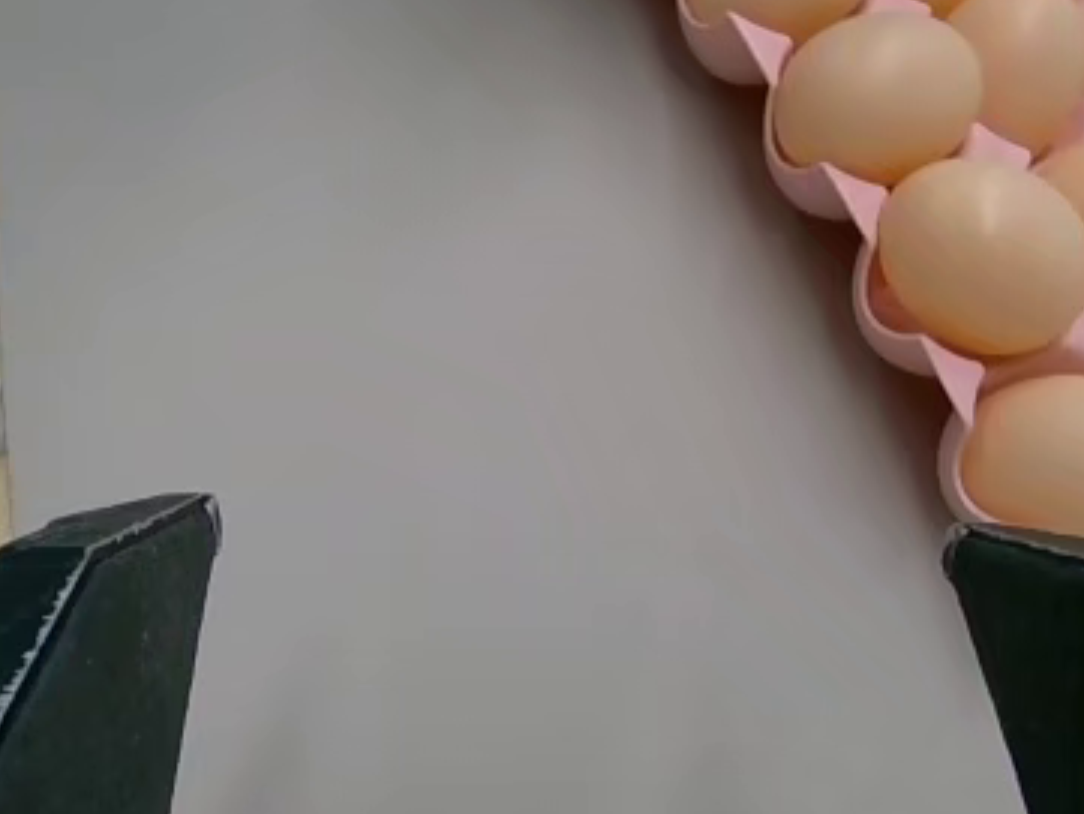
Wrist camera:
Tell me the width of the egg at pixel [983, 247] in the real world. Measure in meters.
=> It's about 0.047 meters across.
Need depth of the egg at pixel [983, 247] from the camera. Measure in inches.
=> Roughly 9.7 inches from the viewpoint.
